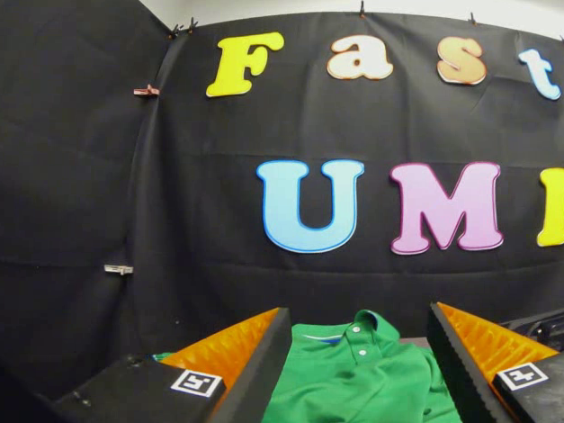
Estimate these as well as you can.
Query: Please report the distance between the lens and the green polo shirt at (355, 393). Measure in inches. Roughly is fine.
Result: 8 inches.
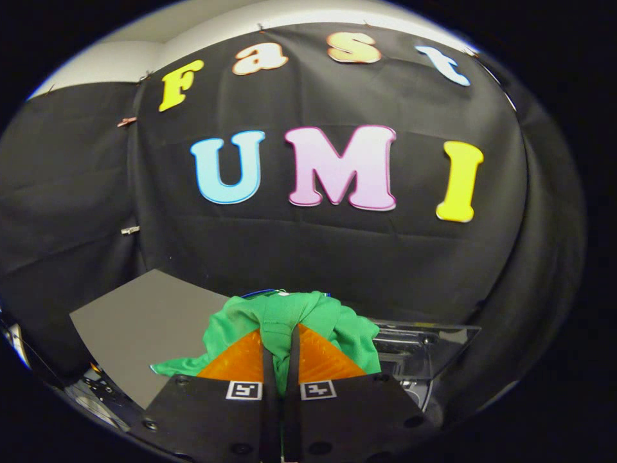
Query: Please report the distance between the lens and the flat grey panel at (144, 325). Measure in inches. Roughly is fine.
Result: 10 inches.
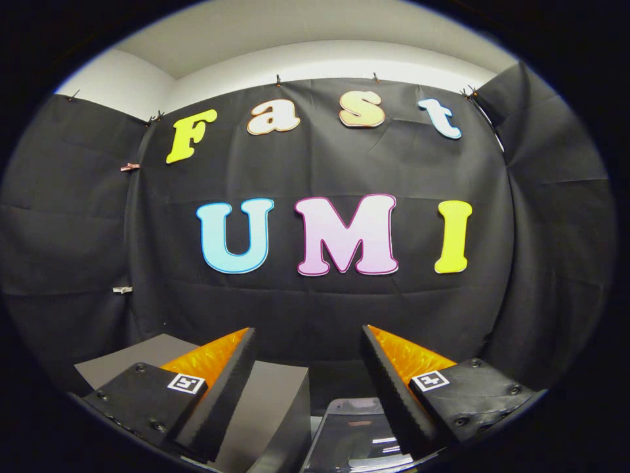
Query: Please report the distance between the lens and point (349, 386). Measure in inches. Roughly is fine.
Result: 28 inches.
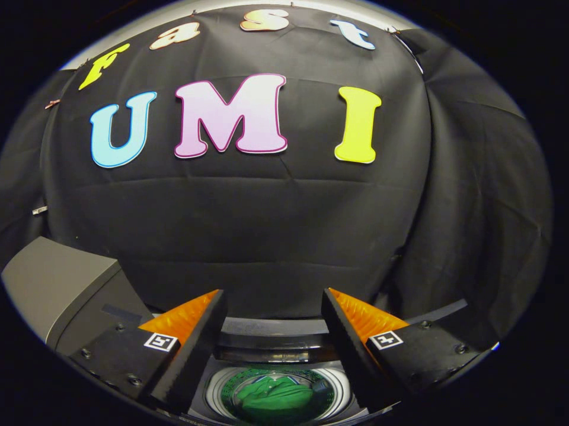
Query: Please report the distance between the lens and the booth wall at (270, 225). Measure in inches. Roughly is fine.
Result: 25 inches.
